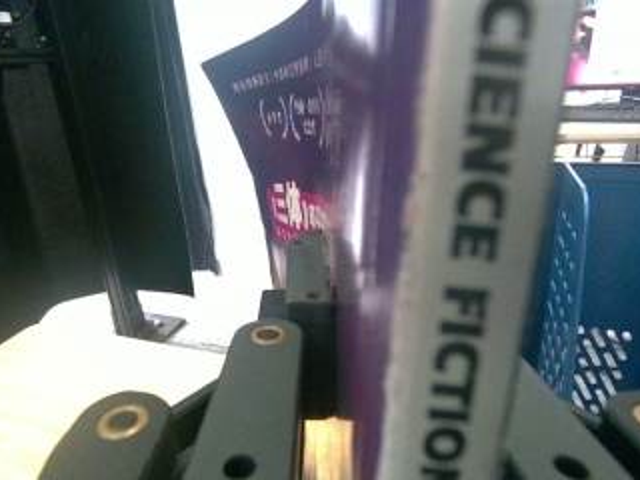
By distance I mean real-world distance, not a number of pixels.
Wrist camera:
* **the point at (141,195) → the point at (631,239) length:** 5 ft
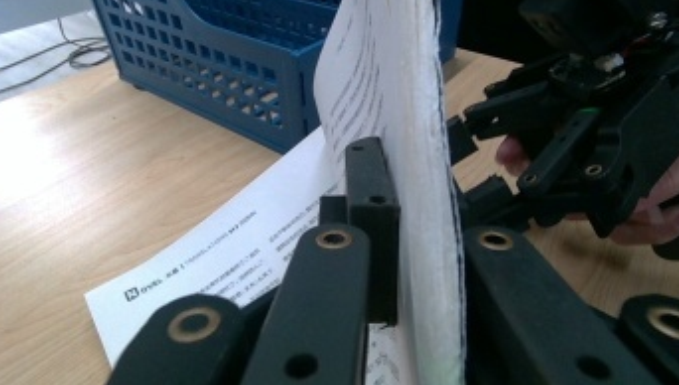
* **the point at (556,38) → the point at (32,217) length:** 1 ft
